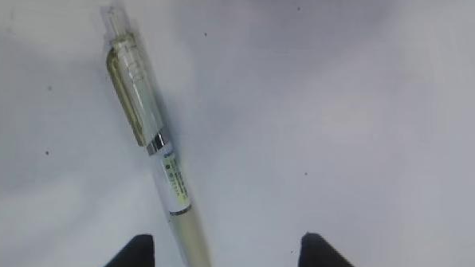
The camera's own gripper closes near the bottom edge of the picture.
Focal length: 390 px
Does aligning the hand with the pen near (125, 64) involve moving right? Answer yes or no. no
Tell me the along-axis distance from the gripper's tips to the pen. 6.8 centimetres
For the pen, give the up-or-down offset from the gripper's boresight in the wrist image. 5.1 centimetres up
